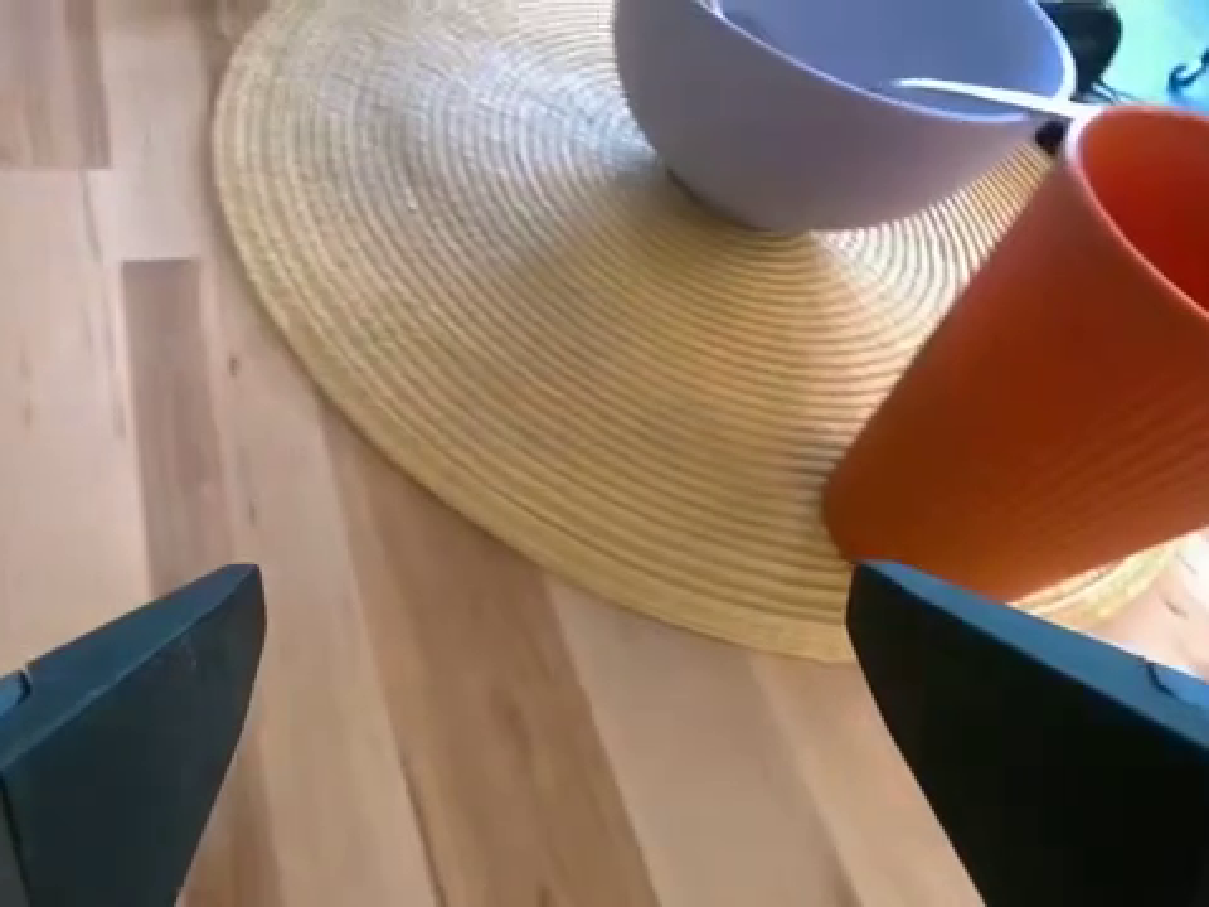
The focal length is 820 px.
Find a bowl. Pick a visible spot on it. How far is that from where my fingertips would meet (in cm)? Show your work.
Where the fingertips would meet: at (573, 596), depth ≈ 10.9 cm
Bowl: at (832, 89), depth ≈ 21.4 cm
Ahead = object depth - fingertip depth = 21.4 - 10.9 = 10.5 cm
Right of the fingertips ≈ 7.8 cm
Down from the fingertips ≈ -11.5 cm
Straight-line distance = sqrt(ahead^2 + right^2 + down^2) = sqrt(10.5^2 + 7.8^2 + (-11.5)^2) = 17.4 cm
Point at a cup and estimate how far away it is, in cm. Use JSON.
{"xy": [1059, 379], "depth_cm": 15.5}
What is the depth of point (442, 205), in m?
0.26
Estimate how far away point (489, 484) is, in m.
0.21
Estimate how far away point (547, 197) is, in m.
0.28
